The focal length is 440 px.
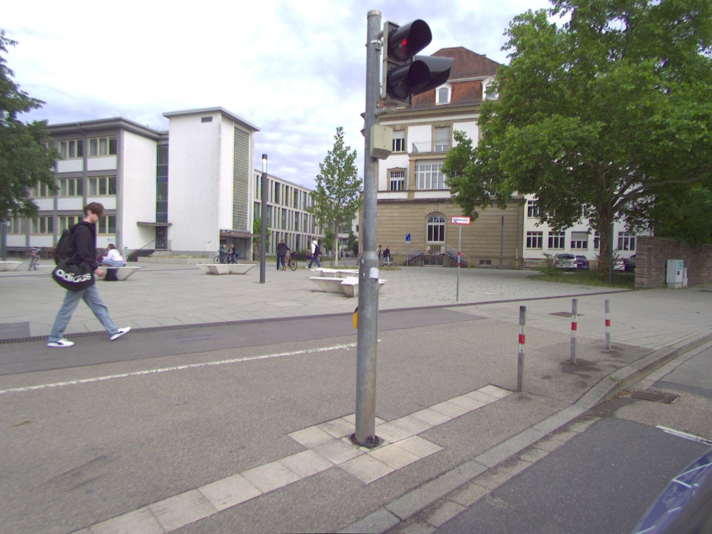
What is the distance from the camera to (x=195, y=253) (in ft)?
124

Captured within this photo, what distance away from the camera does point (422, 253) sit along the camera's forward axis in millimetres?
39624

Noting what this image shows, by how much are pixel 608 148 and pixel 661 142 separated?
2.46m

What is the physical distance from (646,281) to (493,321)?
587 inches

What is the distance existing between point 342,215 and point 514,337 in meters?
24.2

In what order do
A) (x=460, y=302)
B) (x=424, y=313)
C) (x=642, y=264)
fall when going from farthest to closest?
(x=642, y=264) > (x=460, y=302) > (x=424, y=313)

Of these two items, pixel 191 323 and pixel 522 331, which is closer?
pixel 191 323

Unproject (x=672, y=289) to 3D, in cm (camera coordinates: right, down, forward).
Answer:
(1379, 93, 2015)

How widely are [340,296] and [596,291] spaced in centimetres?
1122

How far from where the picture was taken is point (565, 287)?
19.0 m

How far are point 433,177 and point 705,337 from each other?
36735mm

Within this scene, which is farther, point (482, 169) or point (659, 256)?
point (482, 169)

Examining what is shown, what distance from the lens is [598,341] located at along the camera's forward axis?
24.9 feet

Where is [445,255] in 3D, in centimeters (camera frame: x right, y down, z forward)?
(775, -95, 3903)

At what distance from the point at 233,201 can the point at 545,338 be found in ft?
119

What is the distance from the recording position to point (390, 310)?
10.2 m

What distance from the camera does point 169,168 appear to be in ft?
127

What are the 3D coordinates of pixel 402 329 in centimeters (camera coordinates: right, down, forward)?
(83, 109, 803)

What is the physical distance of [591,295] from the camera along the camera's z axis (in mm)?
15636

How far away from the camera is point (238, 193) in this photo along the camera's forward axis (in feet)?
135

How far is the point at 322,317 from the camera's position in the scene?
348 inches

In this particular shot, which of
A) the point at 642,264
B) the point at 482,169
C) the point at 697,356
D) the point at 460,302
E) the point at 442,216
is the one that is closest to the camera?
the point at 697,356

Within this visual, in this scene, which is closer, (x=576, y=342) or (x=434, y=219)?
(x=576, y=342)
